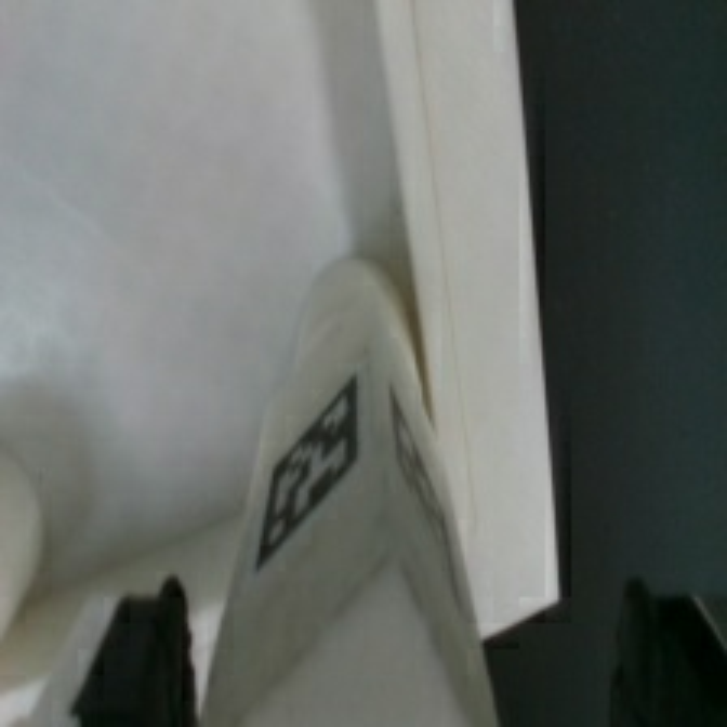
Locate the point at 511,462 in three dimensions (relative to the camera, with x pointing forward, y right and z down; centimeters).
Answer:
(13.0, 3.6, 1.5)

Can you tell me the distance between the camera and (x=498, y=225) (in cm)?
11.8

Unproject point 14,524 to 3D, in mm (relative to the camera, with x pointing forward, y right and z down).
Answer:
(145, -100, 27)

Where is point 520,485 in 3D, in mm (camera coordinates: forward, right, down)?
(132, 39, 18)

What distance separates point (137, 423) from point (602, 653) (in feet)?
0.52

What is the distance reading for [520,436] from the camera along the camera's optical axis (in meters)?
0.13

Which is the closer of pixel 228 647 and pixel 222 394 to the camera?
pixel 228 647

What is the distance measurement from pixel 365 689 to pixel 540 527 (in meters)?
0.09

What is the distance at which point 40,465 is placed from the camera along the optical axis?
153 millimetres

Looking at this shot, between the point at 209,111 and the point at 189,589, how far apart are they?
2.87 inches

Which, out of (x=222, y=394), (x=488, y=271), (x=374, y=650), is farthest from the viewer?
(x=222, y=394)

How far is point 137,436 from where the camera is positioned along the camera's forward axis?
0.15 metres

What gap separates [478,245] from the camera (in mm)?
119

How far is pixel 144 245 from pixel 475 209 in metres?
0.09

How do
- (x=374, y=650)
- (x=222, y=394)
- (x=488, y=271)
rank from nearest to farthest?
(x=374, y=650), (x=488, y=271), (x=222, y=394)

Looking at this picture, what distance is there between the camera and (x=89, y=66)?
13.2 cm

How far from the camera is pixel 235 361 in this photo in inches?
5.87

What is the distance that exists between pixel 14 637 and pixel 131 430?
1.95 inches

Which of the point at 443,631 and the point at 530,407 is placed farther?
the point at 530,407

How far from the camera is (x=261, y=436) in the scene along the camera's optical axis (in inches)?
6.06

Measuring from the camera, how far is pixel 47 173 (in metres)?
0.14

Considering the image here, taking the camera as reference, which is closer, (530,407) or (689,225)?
(530,407)

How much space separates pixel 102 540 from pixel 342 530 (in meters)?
0.12
